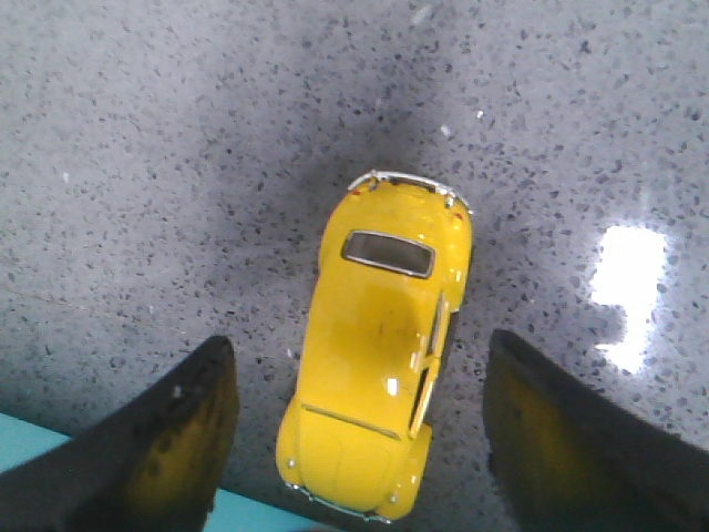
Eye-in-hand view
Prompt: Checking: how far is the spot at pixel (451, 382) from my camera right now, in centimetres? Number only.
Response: 17.9

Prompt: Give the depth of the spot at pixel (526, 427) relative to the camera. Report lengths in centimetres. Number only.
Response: 9.2

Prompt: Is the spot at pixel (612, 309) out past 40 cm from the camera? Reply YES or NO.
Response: NO

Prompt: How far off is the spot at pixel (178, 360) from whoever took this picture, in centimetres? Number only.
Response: 20.0

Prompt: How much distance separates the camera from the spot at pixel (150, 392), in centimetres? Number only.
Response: 8.7

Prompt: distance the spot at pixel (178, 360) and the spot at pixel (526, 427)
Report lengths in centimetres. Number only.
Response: 14.3

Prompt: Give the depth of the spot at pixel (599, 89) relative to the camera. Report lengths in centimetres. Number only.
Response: 16.5

